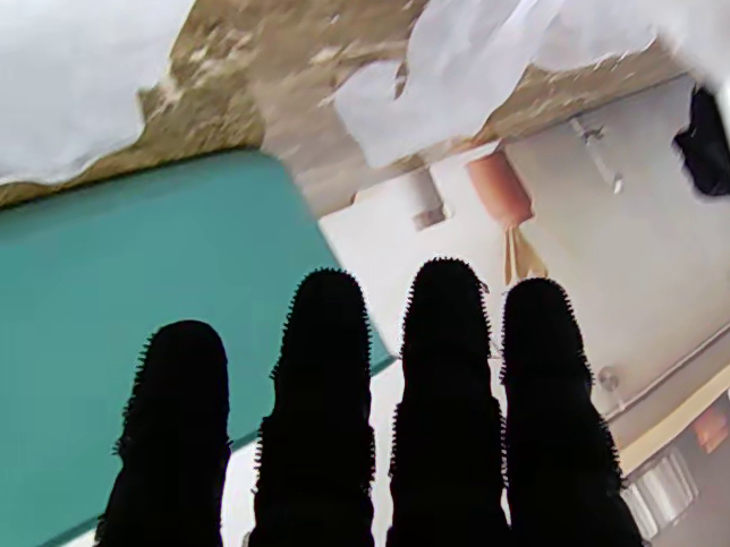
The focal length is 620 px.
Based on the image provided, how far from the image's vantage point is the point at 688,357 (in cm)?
83.3

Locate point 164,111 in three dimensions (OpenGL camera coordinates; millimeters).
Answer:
(-85, 70, -286)

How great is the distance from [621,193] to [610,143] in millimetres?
78

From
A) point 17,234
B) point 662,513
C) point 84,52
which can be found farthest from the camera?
point 662,513

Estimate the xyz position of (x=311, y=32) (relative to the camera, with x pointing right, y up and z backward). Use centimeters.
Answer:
(-2.1, 10.1, -26.9)

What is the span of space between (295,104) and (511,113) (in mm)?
321

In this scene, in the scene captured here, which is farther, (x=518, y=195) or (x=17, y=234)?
(x=518, y=195)

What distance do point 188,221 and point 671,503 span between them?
0.73 m

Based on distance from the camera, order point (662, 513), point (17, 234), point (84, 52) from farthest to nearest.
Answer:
point (662, 513), point (17, 234), point (84, 52)

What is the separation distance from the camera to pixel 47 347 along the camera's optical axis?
29.7cm

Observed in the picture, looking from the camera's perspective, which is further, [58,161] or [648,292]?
[648,292]

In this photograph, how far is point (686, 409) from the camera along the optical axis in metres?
0.81

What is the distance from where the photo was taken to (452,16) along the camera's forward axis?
29.7cm

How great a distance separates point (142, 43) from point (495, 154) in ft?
2.12

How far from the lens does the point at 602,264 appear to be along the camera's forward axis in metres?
0.82

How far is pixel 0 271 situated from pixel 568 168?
0.72 metres

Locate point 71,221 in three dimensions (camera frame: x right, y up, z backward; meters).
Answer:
(-0.137, 0.024, -0.316)

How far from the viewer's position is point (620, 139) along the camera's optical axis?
88.7 centimetres

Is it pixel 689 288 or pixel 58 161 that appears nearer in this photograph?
pixel 58 161

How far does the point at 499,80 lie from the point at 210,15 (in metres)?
0.19

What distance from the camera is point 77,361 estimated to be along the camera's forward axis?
299 millimetres

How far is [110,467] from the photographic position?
288mm

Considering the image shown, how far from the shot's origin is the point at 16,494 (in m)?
0.28
